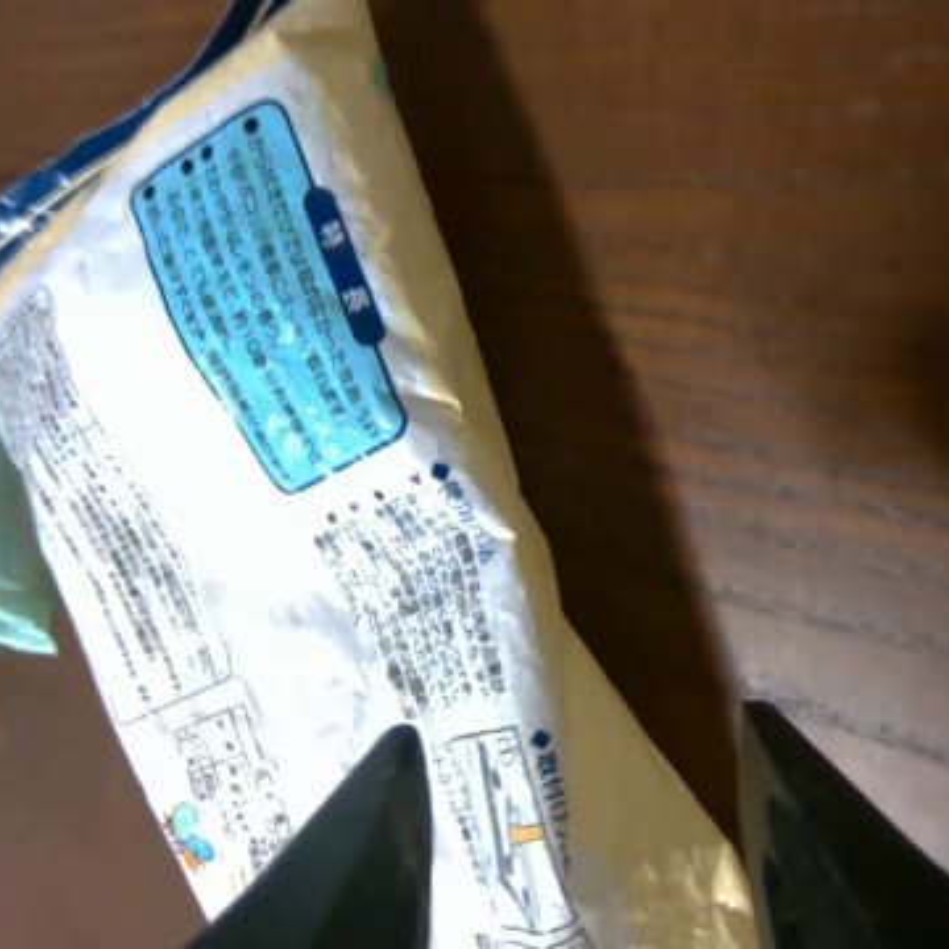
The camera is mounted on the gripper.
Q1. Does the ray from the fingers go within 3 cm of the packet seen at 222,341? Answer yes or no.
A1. No

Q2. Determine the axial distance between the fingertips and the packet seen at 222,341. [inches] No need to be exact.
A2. 3 in

